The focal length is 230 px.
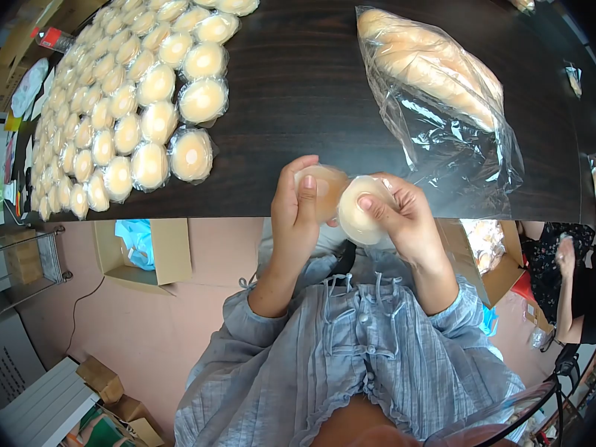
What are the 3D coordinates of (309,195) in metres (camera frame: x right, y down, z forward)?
(0.013, -0.029, 0.243)

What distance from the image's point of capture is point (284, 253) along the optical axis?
0.24 metres

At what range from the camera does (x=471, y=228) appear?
2.305 feet

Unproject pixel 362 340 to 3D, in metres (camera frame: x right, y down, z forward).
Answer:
(0.078, 0.138, 0.239)

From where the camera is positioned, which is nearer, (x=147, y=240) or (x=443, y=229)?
(x=443, y=229)

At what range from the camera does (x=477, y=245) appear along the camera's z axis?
738 mm

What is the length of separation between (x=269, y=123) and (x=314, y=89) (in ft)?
0.27

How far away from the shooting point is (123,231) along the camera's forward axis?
1073 millimetres

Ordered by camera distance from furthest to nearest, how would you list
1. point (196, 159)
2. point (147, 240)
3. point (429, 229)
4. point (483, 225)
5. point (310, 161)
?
point (147, 240) → point (483, 225) → point (196, 159) → point (310, 161) → point (429, 229)

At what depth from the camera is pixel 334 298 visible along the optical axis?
0.958 feet

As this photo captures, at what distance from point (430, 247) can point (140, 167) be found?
0.39m

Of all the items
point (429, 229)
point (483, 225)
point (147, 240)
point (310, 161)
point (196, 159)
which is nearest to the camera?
point (429, 229)

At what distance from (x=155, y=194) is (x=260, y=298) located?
0.759ft

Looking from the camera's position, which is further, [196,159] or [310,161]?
[196,159]

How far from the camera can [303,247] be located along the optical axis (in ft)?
0.80

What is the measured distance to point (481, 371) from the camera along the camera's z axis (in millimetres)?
151

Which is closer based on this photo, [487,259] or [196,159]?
[196,159]

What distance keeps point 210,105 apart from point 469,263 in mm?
902

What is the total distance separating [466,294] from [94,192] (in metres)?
0.64

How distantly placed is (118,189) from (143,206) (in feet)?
0.19

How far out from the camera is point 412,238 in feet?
0.66

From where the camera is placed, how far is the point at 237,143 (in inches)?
11.76

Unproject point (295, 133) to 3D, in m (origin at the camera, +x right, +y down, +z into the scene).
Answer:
(-0.002, -0.122, 0.293)
